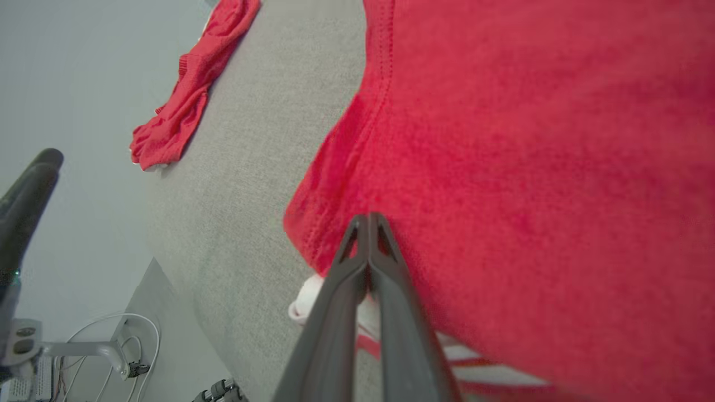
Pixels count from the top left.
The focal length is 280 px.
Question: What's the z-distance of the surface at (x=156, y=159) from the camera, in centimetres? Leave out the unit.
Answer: 32.7

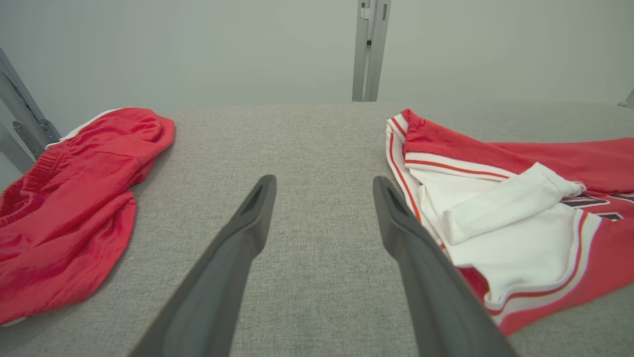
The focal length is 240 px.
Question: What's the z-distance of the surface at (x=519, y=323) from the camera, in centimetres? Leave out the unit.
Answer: 15.0

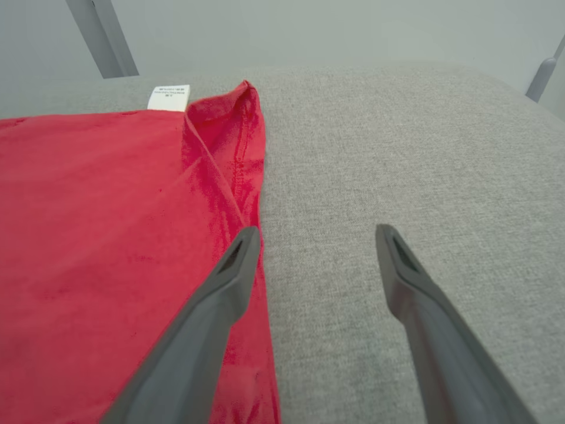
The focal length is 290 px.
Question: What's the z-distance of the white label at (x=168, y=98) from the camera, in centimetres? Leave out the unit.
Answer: 22.7

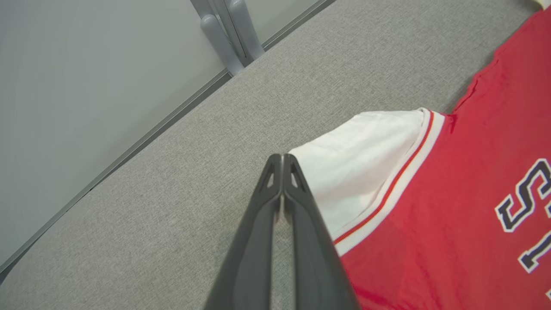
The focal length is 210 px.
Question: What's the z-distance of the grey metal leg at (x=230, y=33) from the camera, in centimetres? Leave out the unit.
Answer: 49.9

